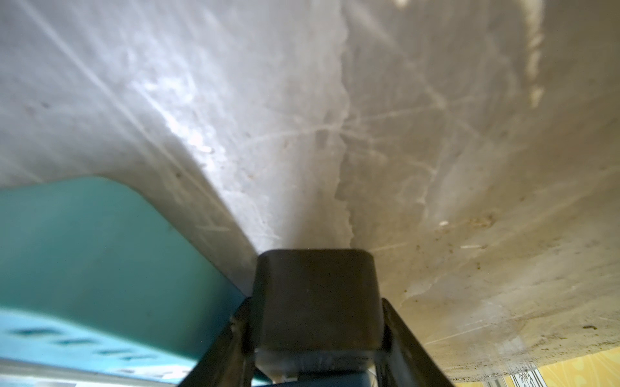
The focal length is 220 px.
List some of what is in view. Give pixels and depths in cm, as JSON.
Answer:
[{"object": "dark block", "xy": [315, 295], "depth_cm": 7.2}]

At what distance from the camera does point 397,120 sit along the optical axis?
0.047 metres

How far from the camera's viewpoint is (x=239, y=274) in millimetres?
94

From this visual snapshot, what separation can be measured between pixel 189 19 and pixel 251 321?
7.7cm

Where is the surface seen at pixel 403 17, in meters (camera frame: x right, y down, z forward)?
(0.016, -0.027, 0.036)

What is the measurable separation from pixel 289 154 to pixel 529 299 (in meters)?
0.163

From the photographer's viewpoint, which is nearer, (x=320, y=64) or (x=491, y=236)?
(x=320, y=64)

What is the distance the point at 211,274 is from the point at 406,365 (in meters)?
0.073

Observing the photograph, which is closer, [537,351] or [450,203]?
[450,203]

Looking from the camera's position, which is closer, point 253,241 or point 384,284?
point 253,241

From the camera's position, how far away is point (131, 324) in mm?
56

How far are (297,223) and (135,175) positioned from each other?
0.147ft

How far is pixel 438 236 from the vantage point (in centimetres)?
7.6

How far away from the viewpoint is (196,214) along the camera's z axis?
6.6 cm

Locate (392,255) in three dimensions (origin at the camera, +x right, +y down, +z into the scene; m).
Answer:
(0.032, 0.024, 0.085)

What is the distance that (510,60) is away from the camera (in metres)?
0.040

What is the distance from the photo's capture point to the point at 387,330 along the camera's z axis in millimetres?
74

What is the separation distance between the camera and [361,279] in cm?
7.5
